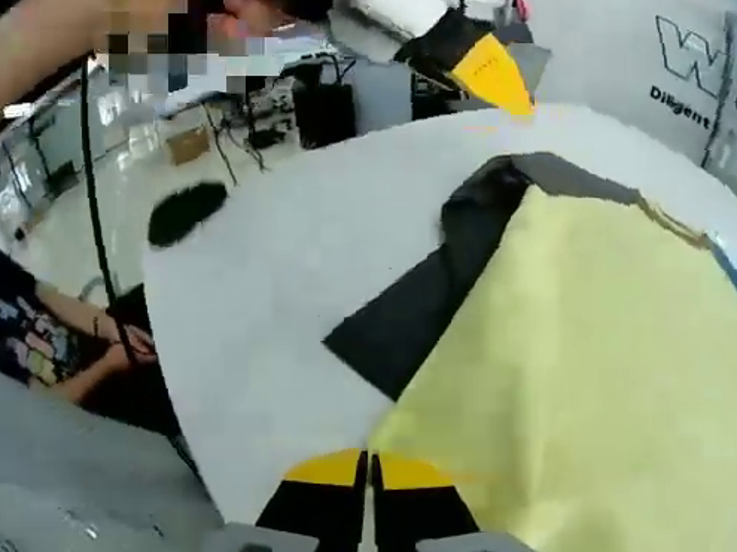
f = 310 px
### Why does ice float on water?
Ice floats because it is less dense than liquid water.

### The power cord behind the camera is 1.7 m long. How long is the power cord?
1.7 m

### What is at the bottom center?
Yellow-tipped black gripper fingers

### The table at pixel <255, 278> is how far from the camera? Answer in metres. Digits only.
0.215

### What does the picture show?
A gripper is over a white table with yellow and black fabric on it, while a person is partly visible at the left and the room behind is cluttered.

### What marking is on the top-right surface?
It has a large outlined W with the word "Diligent" below it.

